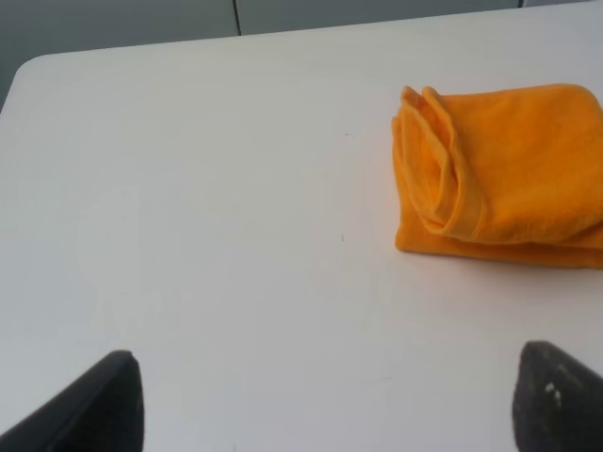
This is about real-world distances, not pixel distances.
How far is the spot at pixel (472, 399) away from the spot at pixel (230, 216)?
about 9.3 inches
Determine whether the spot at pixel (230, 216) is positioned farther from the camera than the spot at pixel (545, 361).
yes
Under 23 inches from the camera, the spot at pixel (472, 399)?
yes
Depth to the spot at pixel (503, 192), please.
about 16.1 inches
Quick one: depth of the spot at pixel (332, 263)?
about 17.7 inches
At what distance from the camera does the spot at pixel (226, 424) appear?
about 14.7 inches
